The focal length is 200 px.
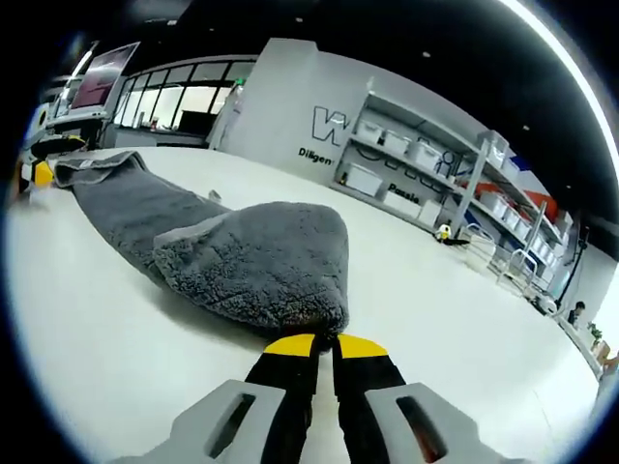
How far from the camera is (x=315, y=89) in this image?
222.9 centimetres

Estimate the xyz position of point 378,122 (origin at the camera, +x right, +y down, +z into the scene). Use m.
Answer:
(0.742, -1.569, 2.311)

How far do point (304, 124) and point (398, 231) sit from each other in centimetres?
239.4

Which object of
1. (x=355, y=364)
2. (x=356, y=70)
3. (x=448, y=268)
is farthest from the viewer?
(x=356, y=70)

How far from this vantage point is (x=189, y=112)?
2.70 m

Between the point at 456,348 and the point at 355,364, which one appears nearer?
the point at 355,364

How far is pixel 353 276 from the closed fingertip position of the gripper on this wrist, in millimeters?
120

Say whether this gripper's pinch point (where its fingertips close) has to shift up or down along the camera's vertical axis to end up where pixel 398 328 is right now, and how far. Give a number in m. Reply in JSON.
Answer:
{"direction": "down", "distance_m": 0.031}

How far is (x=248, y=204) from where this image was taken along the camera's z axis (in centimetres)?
34.0

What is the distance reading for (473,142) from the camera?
2190 millimetres

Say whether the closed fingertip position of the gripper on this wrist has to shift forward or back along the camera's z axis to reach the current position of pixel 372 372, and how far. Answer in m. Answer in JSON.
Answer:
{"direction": "back", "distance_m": 0.060}

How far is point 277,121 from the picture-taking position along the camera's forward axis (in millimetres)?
2377

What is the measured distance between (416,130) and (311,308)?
2.94m

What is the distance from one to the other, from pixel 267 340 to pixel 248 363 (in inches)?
0.95

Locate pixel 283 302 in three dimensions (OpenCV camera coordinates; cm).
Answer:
(-2.3, 3.6, 11.6)

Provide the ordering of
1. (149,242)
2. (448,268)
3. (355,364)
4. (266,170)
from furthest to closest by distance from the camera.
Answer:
(266,170) > (448,268) > (149,242) > (355,364)

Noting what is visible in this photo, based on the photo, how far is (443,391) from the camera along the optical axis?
0.364ft

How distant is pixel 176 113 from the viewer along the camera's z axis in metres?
2.86

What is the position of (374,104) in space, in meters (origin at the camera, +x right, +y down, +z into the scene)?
(0.628, -1.635, 2.010)

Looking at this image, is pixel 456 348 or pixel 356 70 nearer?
pixel 456 348

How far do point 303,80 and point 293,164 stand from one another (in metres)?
1.26

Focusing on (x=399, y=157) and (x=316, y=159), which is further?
(x=316, y=159)

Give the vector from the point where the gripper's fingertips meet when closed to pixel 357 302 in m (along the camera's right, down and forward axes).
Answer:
(0.024, 0.006, 0.071)

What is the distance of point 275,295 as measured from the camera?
117 millimetres

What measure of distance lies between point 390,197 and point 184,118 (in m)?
3.92

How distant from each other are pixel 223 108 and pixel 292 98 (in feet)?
3.06

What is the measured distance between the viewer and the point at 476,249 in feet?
2.06
